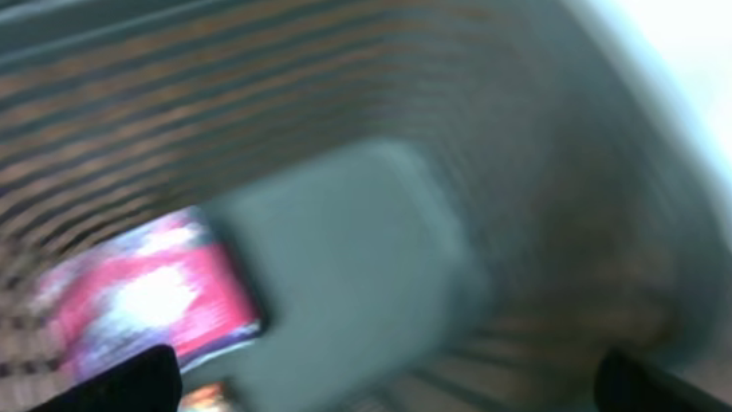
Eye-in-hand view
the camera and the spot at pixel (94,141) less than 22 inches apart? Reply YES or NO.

YES

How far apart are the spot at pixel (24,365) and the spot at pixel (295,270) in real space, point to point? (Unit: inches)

8.1 inches

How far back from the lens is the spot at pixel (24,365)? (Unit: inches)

11.6 inches

